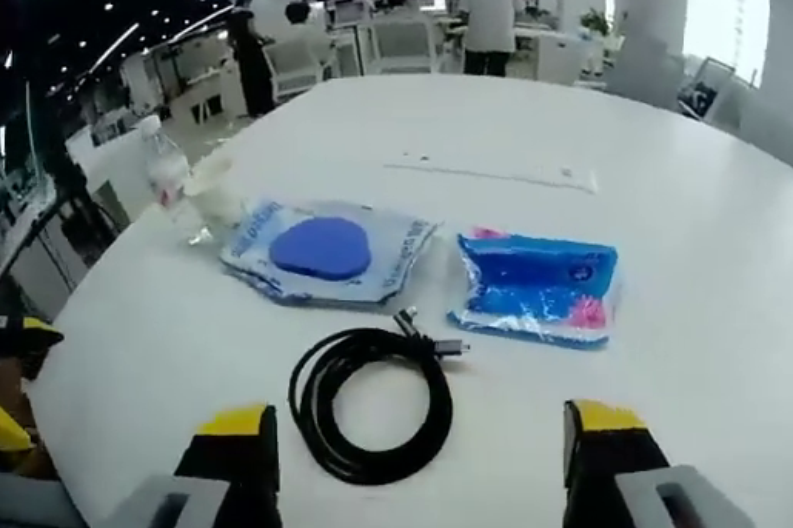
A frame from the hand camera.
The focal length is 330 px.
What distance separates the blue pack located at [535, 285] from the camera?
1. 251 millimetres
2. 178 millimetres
1. 251 millimetres
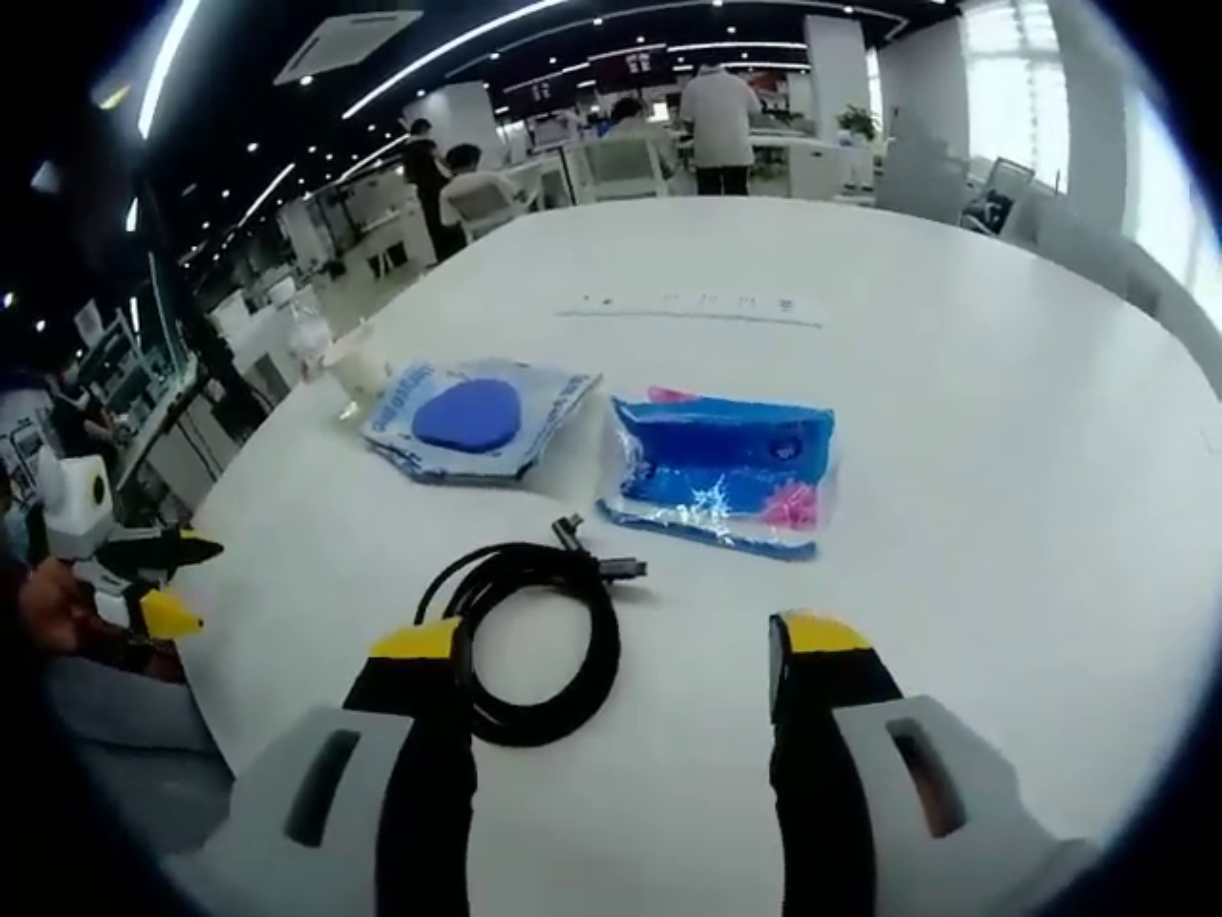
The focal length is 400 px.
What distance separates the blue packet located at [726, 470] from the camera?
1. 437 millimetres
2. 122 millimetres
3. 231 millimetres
3. 231 millimetres
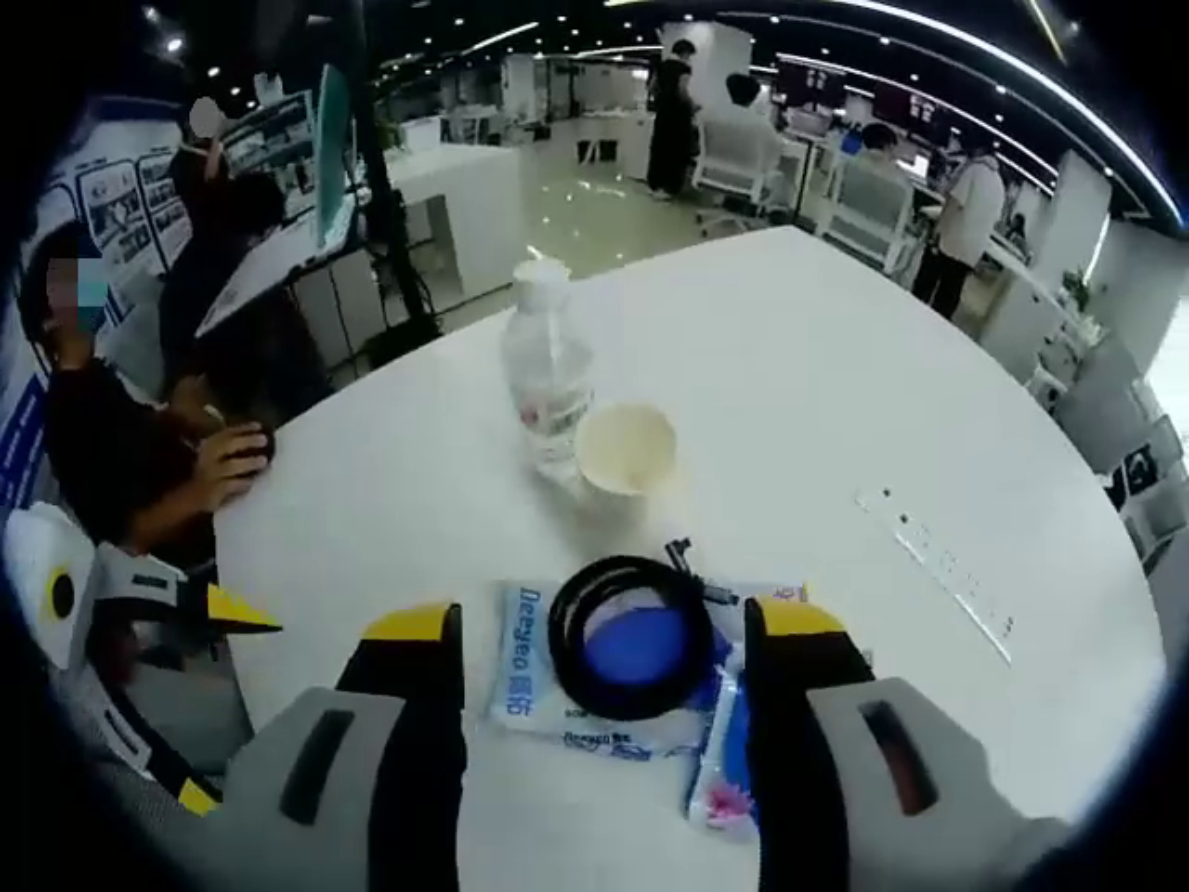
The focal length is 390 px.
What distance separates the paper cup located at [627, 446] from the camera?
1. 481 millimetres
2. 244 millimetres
2. 244 millimetres
